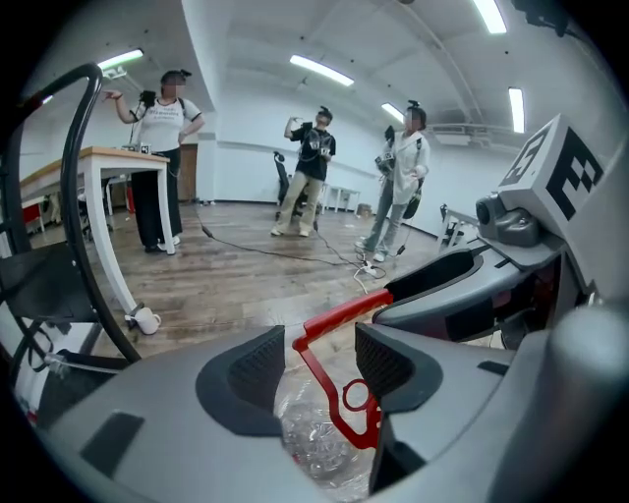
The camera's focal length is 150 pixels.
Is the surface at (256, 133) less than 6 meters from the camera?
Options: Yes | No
Yes
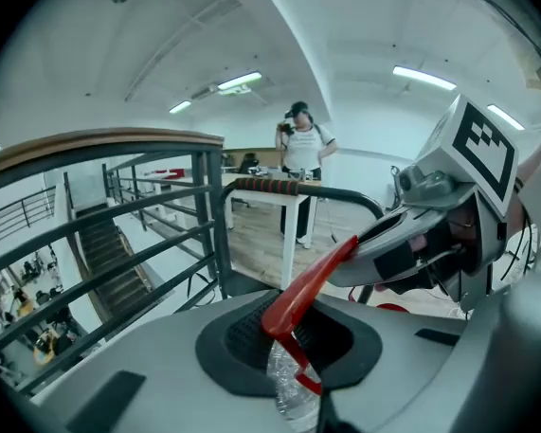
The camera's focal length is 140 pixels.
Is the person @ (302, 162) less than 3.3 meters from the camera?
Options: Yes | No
Yes
